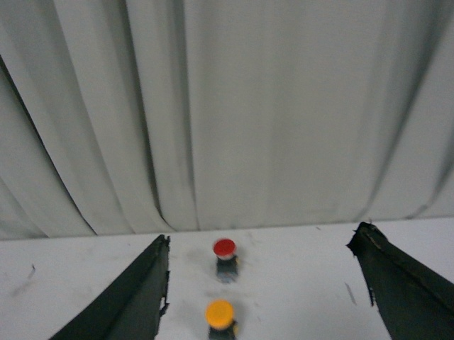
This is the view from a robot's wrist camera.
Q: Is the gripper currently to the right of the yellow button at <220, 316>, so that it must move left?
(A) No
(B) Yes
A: B
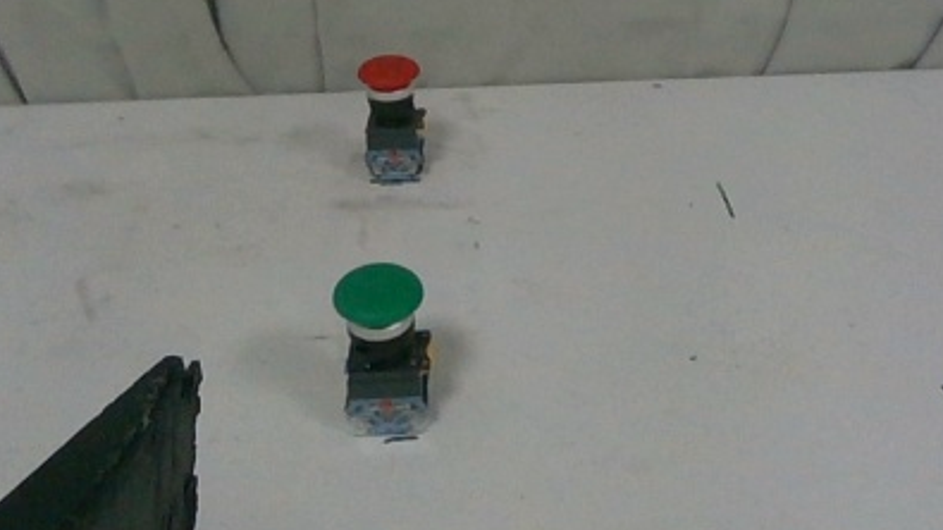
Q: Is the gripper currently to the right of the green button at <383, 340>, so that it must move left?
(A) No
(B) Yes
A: B
